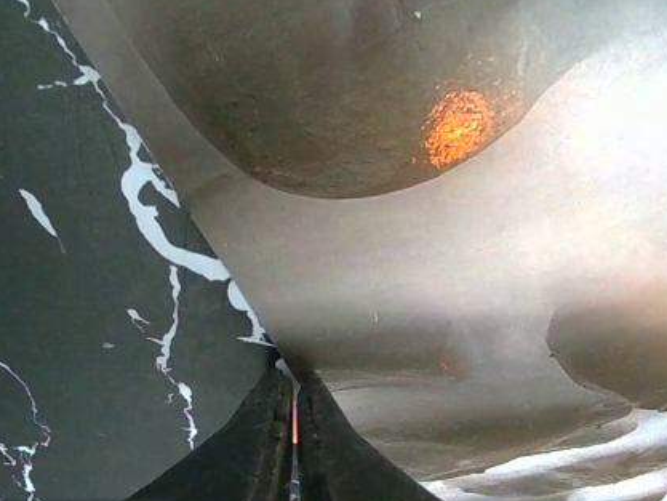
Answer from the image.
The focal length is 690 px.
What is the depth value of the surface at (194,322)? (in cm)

About 13.6 cm from the camera.

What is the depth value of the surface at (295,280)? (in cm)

About 12.9 cm from the camera.

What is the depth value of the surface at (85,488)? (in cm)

About 16.7 cm from the camera.

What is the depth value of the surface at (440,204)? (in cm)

About 11.9 cm from the camera.

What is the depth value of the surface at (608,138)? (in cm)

About 11.1 cm from the camera.

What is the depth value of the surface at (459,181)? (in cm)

About 11.6 cm from the camera.

